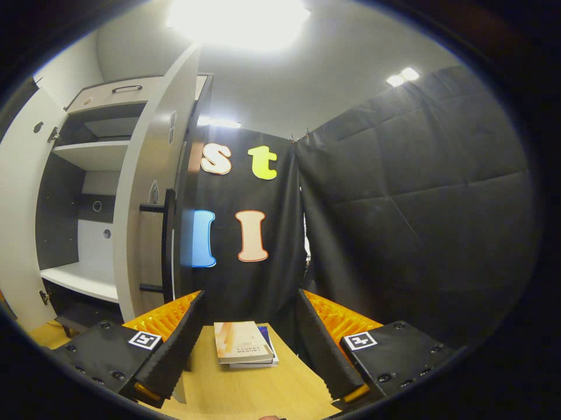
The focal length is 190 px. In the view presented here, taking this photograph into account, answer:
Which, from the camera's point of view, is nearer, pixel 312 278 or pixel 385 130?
pixel 385 130

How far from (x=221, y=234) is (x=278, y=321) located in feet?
2.303

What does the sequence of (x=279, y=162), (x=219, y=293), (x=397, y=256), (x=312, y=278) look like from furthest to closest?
(x=279, y=162), (x=312, y=278), (x=219, y=293), (x=397, y=256)

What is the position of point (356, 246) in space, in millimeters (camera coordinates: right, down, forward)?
(337, 177, 755)

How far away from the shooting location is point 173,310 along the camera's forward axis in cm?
9.6

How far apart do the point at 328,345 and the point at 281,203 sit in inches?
41.38

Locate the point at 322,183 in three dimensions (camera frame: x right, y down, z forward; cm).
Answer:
(23.1, -16.1, 97.1)

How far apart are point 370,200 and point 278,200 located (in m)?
0.559

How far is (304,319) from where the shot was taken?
0.379ft

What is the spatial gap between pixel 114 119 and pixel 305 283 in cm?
131.9

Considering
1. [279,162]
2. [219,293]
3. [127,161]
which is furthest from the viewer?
[279,162]

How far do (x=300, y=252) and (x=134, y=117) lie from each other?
3.641 ft

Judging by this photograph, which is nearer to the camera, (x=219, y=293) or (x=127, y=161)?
(x=127, y=161)

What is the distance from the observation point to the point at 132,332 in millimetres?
50

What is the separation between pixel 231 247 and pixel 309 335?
2.791 feet

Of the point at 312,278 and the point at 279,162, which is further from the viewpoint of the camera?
the point at 279,162

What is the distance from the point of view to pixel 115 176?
0.504m

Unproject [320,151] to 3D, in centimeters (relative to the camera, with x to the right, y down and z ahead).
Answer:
(24.4, -38.5, 102.7)

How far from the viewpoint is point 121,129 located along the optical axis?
1.490 ft

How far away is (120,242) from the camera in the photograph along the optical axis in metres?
0.117

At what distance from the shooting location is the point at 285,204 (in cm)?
110.5

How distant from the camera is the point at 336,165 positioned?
0.899 m

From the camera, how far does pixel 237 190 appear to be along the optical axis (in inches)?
39.00
